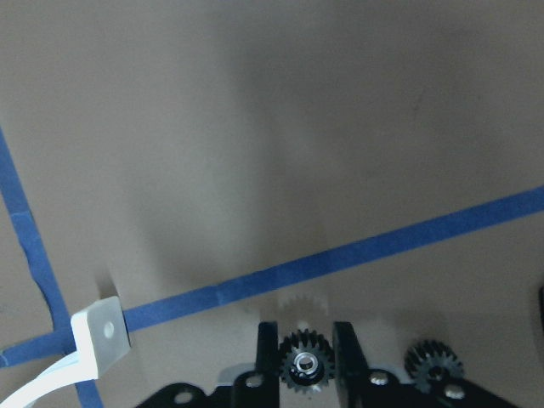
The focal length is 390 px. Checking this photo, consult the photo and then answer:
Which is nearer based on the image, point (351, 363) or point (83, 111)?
point (351, 363)

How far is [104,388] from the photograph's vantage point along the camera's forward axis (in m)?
0.176

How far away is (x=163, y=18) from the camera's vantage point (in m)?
0.158

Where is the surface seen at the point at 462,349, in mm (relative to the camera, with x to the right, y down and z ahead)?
(80, 61, 168)

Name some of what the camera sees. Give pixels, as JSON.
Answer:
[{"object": "small black bearing gear", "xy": [303, 365]}]

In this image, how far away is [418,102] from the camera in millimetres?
158

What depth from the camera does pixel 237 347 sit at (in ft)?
0.562

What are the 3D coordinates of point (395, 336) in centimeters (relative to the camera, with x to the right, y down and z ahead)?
(5.2, 5.6, 16.8)

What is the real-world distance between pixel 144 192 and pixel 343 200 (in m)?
0.083

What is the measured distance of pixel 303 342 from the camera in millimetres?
140

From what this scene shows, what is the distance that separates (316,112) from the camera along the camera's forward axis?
16.0 centimetres

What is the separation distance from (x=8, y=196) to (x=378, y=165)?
0.514 ft

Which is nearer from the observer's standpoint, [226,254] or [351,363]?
[351,363]

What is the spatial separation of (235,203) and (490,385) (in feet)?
0.441

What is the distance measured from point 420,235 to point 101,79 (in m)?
0.146

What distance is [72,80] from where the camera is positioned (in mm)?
162

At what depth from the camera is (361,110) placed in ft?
0.521
